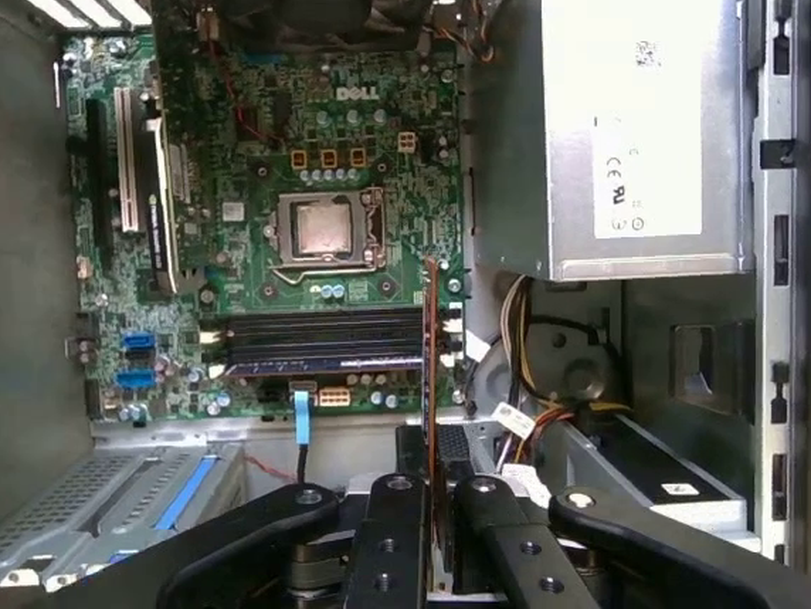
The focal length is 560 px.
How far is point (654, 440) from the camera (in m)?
0.29
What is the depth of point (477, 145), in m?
0.35
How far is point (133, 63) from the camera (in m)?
0.34
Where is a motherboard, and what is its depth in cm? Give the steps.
Location: (267, 200)
Opposite edges: (75, 218), (460, 208)
Apparent size = √((460 - 75)² + (218 - 208)²) = 385 px
True size ≈ 24.3 cm
Distance = focal length × true size / apparent size = 560 × 24.3 / 385 = 35.3 cm
